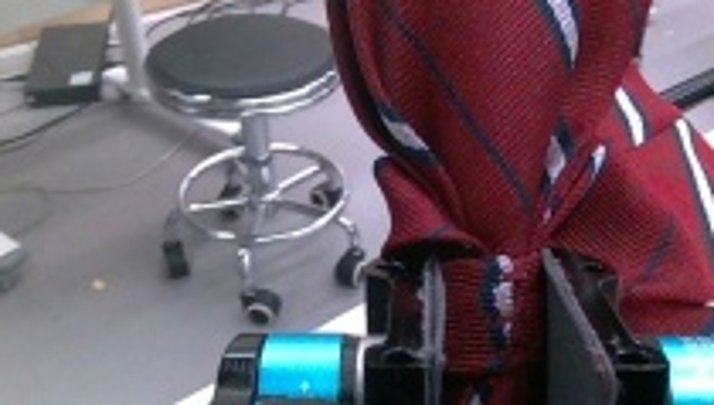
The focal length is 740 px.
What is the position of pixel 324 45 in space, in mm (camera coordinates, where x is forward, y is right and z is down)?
(1230, -49, -250)

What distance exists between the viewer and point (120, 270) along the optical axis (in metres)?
1.439

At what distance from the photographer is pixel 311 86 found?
114.0 cm

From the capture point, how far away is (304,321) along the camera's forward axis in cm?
130.4

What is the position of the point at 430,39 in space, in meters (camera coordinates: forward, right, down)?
(0.085, 0.008, -0.018)

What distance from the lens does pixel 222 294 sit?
4.521 ft

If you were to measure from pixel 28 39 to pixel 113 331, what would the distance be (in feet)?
4.257

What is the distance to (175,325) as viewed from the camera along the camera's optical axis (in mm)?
1317

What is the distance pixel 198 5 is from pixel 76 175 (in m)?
1.008

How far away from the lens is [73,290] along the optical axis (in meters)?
1.401

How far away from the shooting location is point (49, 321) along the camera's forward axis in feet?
4.383

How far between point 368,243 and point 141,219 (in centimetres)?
48.0

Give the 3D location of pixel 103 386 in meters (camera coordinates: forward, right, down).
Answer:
(1.212, -0.410, 0.300)

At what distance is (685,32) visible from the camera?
235.8 cm

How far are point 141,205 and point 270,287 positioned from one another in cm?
40.3

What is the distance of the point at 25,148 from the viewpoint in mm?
1815

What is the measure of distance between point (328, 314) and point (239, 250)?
201 millimetres
